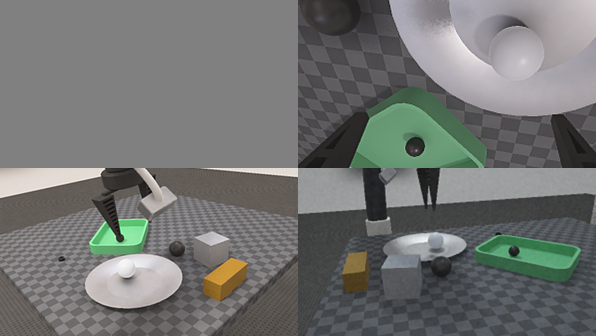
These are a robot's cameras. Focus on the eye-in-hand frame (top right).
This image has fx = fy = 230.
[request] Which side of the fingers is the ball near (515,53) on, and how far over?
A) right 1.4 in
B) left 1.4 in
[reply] A
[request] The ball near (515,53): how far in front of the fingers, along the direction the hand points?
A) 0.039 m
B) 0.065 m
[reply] B
